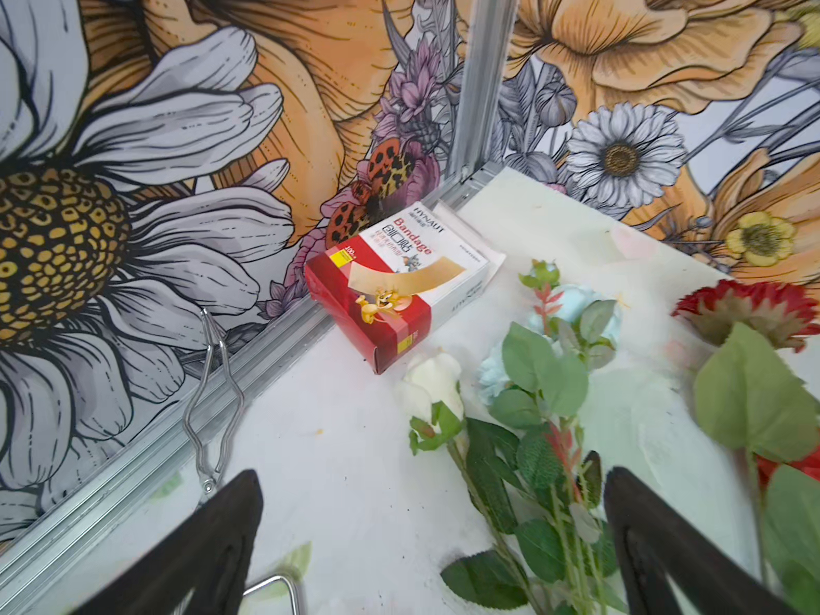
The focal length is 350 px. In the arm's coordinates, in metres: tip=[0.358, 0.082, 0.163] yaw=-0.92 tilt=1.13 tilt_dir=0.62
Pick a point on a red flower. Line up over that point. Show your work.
Red flower: pixel (772, 306)
Spot straight below the gripper: (424, 546)
Error right in the picture ~ 0.283 m
Error up in the picture ~ 0.149 m
Picture right, in the arm's axes = (cos(yaw), sin(yaw)) = (cos(-0.92), sin(-0.92)) = (0.606, -0.796)
Picture up, in the arm's axes = (-sin(yaw), cos(yaw)) = (0.796, 0.606)
Move = error right * picture right + error up * picture up = 0.283 * (0.606, -0.796) + 0.149 * (0.796, 0.606) = (0.290, -0.135) m
Target = tip + move = (0.358, 0.082) + (0.290, -0.135) = (0.648, -0.053) m
Distance to move = sqrt(0.290**2 + (-0.135)**2) = 0.320 m
Lined up to begin with (within 0.02 m)? 0.320 >= 0.02, so no
